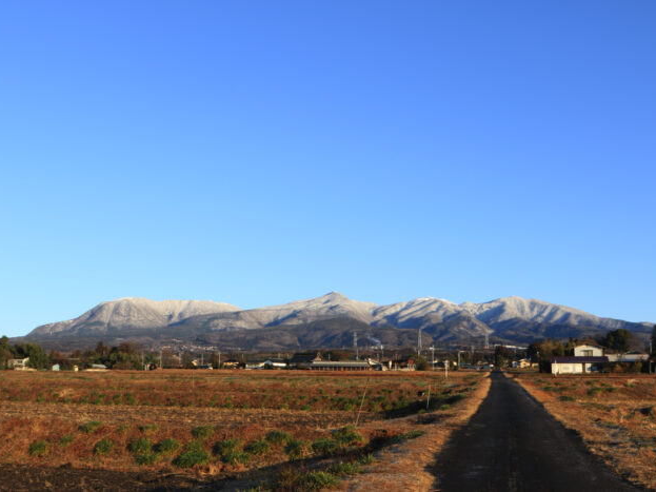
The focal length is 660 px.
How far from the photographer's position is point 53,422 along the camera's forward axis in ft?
126

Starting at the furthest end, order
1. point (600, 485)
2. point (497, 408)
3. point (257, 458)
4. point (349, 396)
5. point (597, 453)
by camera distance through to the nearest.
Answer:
point (349, 396) > point (497, 408) > point (257, 458) > point (597, 453) > point (600, 485)

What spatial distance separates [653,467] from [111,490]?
20.1m

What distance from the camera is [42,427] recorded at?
37684 mm

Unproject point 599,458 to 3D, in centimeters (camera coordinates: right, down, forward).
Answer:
(1006, 789, 2457)

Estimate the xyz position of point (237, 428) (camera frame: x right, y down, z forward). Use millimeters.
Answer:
(-4968, 9995, 35891)

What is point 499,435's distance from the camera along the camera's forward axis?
31.5m

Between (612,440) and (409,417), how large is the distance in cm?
1628

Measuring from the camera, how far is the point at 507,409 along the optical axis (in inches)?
1896

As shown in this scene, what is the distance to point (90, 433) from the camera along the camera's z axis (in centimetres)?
3629

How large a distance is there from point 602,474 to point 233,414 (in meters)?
34.8

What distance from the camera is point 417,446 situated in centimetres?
2643

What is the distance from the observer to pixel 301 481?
1908 cm

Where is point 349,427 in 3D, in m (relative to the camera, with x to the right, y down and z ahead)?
(1.08, 9.37, 33.97)

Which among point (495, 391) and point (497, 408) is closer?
point (497, 408)

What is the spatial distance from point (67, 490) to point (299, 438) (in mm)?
11422

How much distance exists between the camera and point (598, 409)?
162 ft

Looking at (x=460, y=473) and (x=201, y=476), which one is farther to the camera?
(x=201, y=476)

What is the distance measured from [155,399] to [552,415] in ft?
131

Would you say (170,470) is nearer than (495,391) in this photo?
Yes

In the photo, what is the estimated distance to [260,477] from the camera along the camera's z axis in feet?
82.6

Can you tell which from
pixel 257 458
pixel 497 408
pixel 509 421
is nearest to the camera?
pixel 257 458

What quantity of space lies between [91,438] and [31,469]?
462 cm
